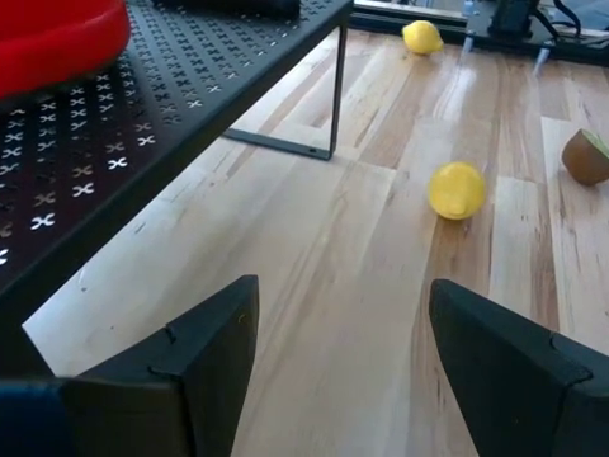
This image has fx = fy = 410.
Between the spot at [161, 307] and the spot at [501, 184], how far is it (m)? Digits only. 0.300
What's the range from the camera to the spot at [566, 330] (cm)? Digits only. 25.1
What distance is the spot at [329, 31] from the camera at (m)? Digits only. 0.275
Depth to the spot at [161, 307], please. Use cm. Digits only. 26.1
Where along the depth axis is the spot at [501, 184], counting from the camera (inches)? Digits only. 14.3
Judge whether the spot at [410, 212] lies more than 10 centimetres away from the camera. yes
